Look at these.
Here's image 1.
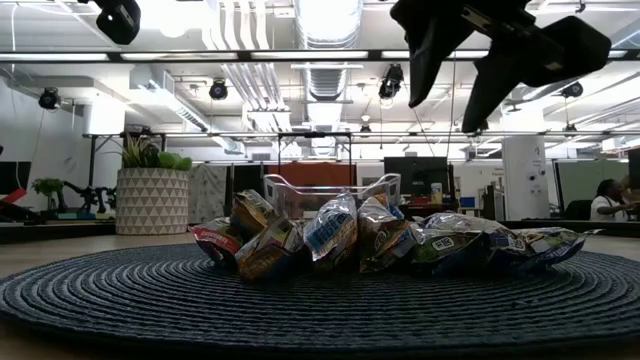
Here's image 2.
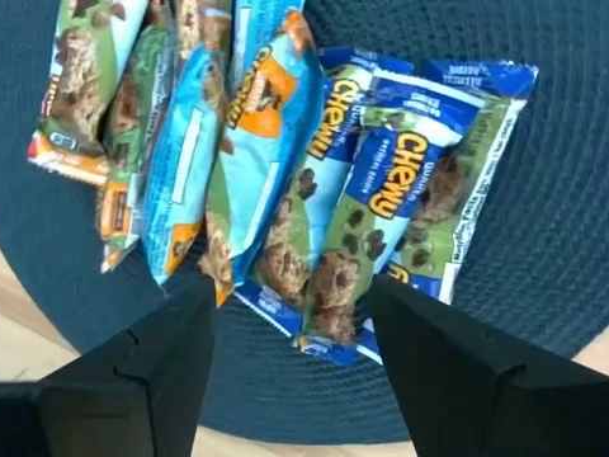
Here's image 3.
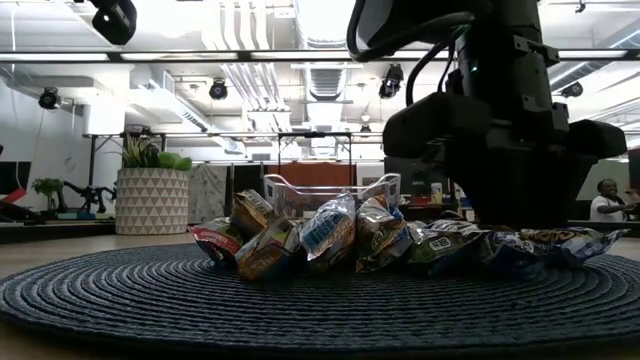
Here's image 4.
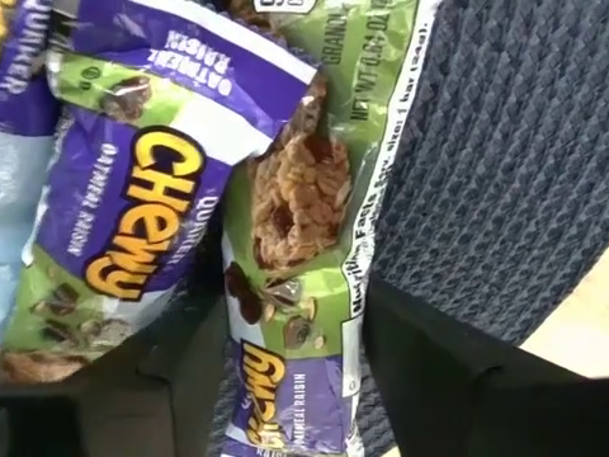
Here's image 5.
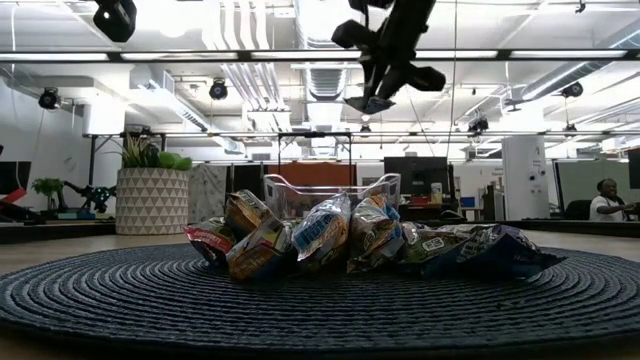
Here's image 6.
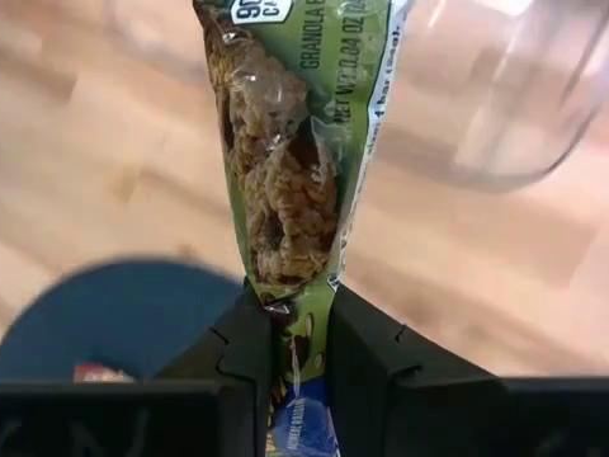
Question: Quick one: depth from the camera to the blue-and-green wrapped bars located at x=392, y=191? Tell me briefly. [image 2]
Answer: Around 16.4 cm.

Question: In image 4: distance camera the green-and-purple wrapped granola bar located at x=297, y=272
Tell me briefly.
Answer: 8.1 cm, roughly.

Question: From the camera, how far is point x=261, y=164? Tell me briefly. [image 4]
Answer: Roughly 7.1 cm.

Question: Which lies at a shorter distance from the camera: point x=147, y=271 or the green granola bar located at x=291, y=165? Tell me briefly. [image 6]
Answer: Should be the green granola bar located at x=291, y=165.

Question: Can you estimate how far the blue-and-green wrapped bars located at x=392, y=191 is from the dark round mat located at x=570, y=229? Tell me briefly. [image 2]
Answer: Somewhere around 7.8 cm.

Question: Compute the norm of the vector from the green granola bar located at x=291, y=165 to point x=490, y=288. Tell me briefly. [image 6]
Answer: Roughly 23.5 cm.

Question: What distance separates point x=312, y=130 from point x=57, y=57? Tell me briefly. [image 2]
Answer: It's about 12.5 cm.

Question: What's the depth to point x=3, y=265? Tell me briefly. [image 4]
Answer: It's 7.6 cm away.

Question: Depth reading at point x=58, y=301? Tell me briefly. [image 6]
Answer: Somewhere near 34.4 cm.

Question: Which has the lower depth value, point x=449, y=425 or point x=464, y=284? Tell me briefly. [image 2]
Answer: The closer one is point x=449, y=425.

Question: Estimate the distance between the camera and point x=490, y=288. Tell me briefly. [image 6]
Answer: Roughly 28.6 cm from the viewpoint.

